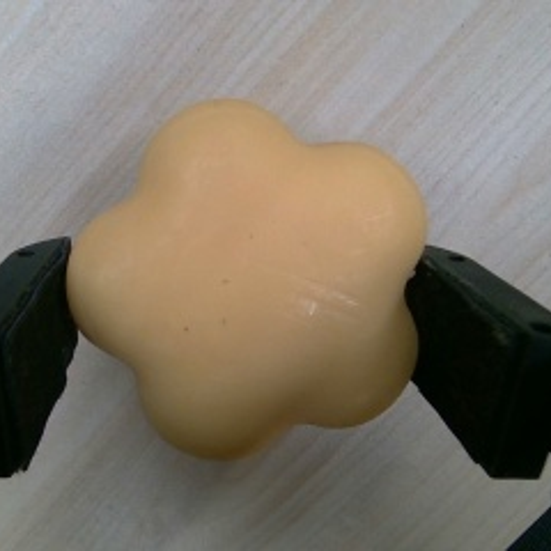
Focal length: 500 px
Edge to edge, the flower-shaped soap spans 5.9 centimetres.
